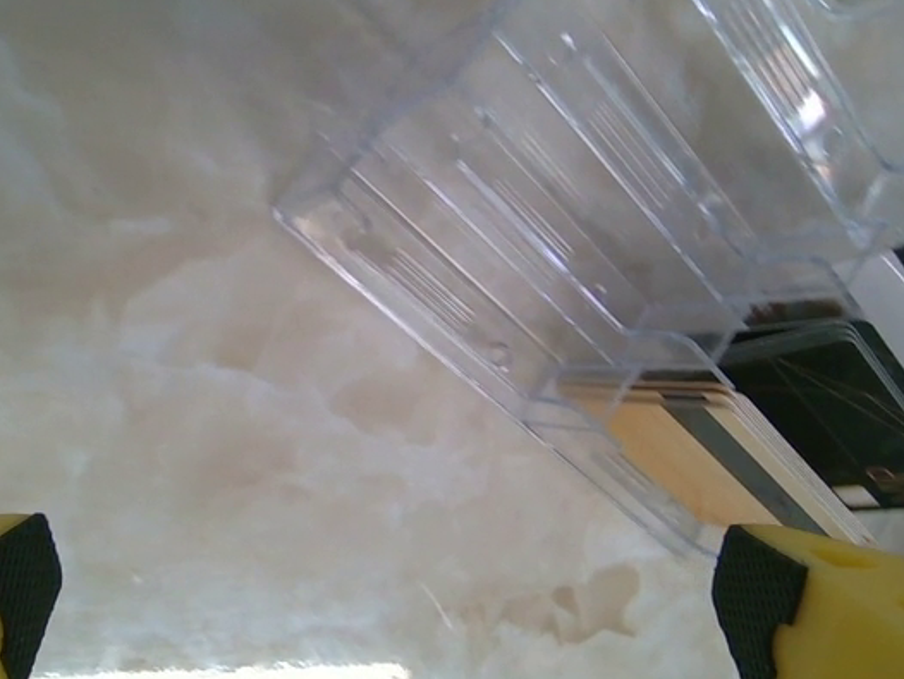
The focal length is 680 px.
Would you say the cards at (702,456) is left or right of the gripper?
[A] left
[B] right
[B] right
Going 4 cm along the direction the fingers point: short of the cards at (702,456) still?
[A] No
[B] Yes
[B] Yes
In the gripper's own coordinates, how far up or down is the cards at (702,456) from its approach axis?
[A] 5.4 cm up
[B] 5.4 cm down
[B] 5.4 cm down
